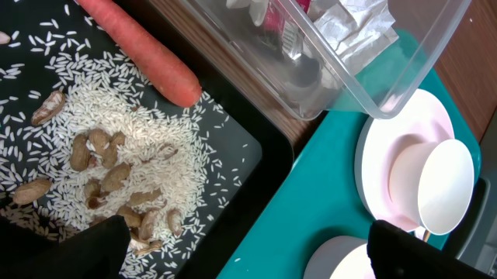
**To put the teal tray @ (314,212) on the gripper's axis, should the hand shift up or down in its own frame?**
It's down.

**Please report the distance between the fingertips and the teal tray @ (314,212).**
Around 21.2 centimeters, I'd say.

